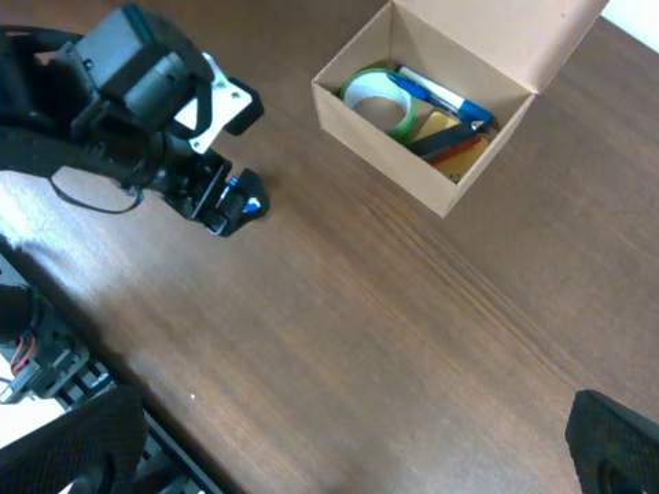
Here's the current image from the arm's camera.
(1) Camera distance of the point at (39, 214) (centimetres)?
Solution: Approximately 57.3 cm.
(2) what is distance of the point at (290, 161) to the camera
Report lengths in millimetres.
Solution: Approximately 561 mm.
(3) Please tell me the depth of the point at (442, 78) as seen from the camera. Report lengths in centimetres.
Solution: Approximately 52.8 cm.
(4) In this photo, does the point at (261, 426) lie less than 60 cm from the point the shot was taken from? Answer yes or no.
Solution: Yes
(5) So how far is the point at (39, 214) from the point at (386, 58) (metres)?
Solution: Around 0.477 m, point to point.
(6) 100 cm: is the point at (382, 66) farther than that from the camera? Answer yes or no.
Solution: No
